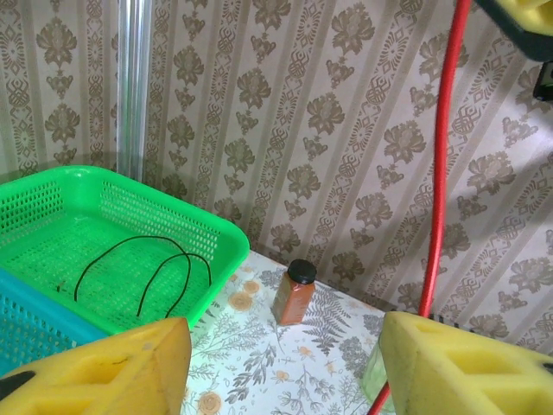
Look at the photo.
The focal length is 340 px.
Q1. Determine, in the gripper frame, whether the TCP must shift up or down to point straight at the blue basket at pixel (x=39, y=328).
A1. It's down.

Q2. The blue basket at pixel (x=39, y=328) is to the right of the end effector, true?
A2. no

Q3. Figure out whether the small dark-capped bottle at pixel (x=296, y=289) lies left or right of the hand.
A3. Looks like right.

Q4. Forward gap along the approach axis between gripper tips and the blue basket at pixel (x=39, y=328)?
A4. 190 mm ahead.

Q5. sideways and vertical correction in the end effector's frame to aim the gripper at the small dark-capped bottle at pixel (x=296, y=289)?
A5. You'd move 23 mm right and 253 mm down.

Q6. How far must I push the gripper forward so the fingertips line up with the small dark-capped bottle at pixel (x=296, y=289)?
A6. Estimated 326 mm.

